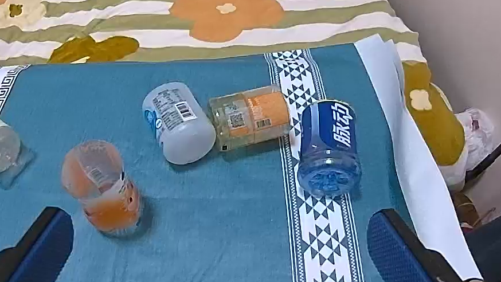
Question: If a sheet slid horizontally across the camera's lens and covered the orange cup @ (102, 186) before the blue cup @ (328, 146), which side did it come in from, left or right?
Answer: Left

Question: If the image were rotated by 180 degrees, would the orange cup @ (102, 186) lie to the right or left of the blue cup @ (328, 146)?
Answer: Right

